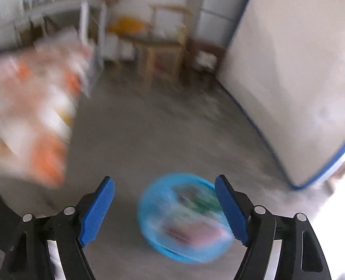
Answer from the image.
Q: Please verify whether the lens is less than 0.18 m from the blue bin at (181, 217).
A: No
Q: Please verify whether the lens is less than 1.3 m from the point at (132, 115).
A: Yes
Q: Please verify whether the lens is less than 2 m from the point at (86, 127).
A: Yes
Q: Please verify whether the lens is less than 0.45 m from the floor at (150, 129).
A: No
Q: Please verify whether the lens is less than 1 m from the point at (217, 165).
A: Yes
